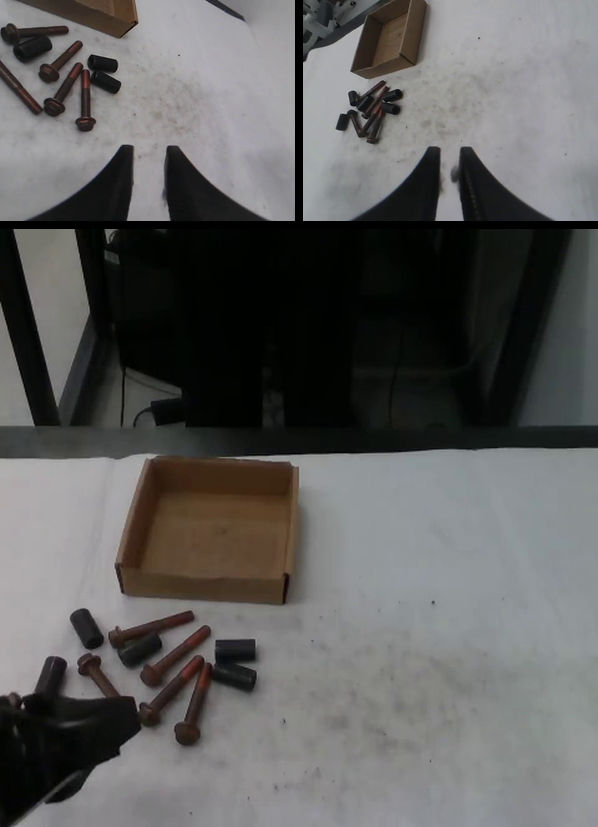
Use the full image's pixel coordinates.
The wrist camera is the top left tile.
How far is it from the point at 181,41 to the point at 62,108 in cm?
30.2

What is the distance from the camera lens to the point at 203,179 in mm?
85

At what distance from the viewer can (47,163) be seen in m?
0.205

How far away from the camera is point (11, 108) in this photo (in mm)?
203

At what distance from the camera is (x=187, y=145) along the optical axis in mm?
337

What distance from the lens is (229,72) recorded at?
53.9cm

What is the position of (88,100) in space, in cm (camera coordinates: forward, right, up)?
(24.6, -6.5, 0.1)

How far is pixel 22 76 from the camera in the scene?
220 millimetres

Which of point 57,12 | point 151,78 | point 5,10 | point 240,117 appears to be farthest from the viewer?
point 240,117

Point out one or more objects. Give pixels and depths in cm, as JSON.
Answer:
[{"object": "bolts", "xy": [86, 99], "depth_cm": 24.5}]

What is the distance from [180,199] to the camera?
0.269ft

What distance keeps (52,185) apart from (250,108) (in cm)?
46.1

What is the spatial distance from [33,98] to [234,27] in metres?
0.648

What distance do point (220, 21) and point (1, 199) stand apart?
0.641 meters

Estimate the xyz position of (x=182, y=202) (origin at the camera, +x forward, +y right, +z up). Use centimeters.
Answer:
(7.8, 1.2, -3.5)

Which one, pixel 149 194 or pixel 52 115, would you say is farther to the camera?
pixel 149 194

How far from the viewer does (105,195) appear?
7.2 centimetres

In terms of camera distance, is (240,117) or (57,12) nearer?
(57,12)
